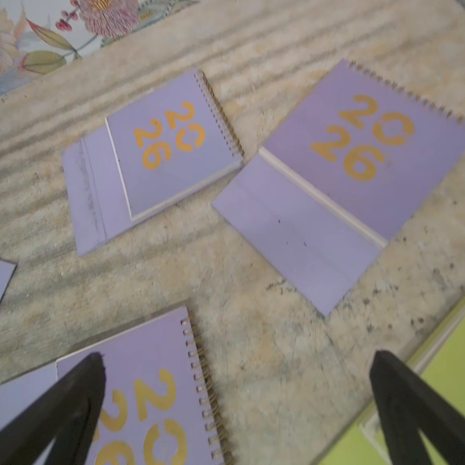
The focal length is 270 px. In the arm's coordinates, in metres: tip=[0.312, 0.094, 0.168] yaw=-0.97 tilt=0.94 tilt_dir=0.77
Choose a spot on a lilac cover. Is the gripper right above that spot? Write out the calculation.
Lilac cover: pixel (384, 199)
Spot straight below the gripper: (273, 366)
Error right in the picture ≈ 0.108 m
Error up in the picture ≈ 0.126 m
Picture right, in the arm's axes = (cos(yaw), sin(yaw)) = (cos(-0.97), sin(-0.97)) = (0.565, -0.825)
Picture up, in the arm's axes = (-sin(yaw), cos(yaw)) = (0.825, 0.565)
Move = error right × picture right + error up × picture up = 0.108 × (0.565, -0.825) + 0.126 × (0.825, 0.565) = (0.165, -0.018) m
New position = tip + move = (0.312, 0.094) + (0.165, -0.018) = (0.477, 0.076) m
Distance to move = √(0.165² + (-0.018)²) = 0.166 m
Lined up (within 0.02 m)? 0.166 ≥ 0.02, so no
